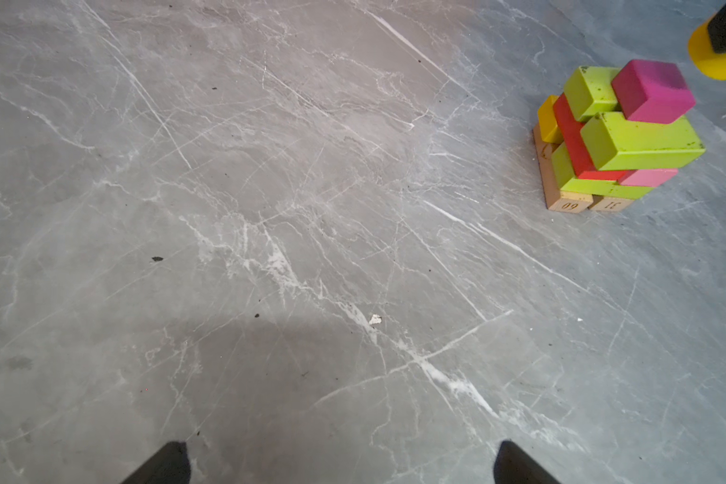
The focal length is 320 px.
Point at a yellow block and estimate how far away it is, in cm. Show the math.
Position in the image: (549, 128)
Opposite edges: (546, 99), (552, 142)
Size in the image = sqrt((552 - 546)^2 + (142 - 99)^2) = 43 px
Actual size: about 3.2 cm
Depth = focal length * actual size / size in the image = 320 * 3.2 / 43 = 23.8 cm
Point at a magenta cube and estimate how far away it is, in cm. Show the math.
Position in the image: (653, 93)
Opposite edges: (634, 59), (668, 123)
Size in the image = sqrt((668 - 634)^2 + (123 - 59)^2) = 72 px
Actual size: about 4.1 cm
Depth = focal length * actual size / size in the image = 320 * 4.1 / 72 = 18.2 cm
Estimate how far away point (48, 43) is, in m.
0.245
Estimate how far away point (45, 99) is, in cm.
22.7
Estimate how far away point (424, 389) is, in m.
0.184
